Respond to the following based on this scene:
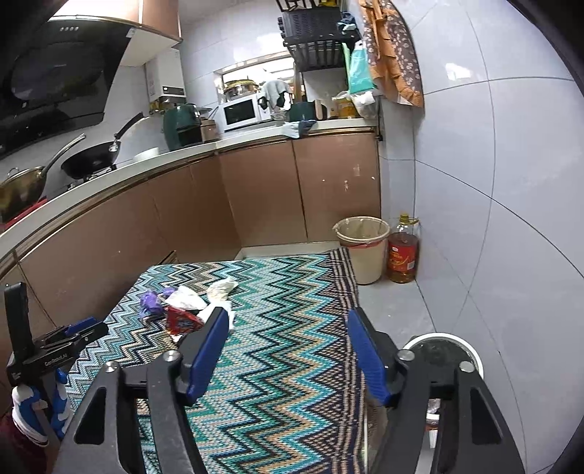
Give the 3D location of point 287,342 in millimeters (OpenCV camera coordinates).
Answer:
(-2, 137, 329)

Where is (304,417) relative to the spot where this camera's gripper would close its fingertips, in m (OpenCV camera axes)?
(0.017, 0.158, 0.087)

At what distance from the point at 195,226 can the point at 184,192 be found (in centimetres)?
17.0

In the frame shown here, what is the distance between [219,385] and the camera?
273mm

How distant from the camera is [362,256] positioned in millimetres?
1004

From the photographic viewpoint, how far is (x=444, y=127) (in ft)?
1.725

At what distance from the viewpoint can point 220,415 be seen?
0.754ft

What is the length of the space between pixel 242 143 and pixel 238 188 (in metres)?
0.275

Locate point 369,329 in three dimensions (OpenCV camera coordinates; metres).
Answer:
(0.034, 0.032, 0.088)

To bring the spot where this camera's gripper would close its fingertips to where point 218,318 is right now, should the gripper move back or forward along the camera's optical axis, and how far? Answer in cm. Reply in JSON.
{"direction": "back", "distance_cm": 2.8}

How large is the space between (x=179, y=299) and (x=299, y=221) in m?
1.010

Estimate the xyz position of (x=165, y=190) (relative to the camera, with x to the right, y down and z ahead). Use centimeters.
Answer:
(-49.3, -25.7, 78.1)

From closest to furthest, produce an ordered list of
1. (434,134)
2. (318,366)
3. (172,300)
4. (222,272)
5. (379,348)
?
(379,348)
(318,366)
(172,300)
(222,272)
(434,134)

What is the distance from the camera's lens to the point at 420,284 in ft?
3.215

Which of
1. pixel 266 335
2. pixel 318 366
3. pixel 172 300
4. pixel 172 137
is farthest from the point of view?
pixel 172 137

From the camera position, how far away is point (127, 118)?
3.282 feet

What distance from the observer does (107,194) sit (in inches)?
19.69

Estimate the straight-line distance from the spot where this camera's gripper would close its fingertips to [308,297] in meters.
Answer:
0.286

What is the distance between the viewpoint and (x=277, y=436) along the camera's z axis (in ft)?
0.653

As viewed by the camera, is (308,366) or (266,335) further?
(266,335)

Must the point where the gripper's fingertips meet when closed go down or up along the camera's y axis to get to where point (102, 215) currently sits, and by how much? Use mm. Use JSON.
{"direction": "up", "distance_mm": 150}

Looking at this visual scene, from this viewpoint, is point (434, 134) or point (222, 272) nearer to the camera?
point (222, 272)

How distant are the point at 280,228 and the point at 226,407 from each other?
3.919 feet

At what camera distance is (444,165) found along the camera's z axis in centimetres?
59.6

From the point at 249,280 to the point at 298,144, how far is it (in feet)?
2.935

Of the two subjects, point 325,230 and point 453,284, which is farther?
point 325,230

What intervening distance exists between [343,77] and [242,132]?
0.911 m
